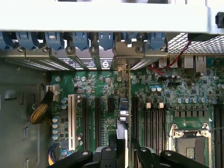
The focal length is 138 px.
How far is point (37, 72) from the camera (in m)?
0.192
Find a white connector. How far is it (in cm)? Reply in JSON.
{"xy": [72, 120], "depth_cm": 21.4}
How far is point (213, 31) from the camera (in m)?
0.082
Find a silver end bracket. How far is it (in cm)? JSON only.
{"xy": [126, 51], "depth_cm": 12.0}
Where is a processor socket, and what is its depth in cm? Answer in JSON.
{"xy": [190, 145], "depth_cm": 23.2}
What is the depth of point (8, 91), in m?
0.135
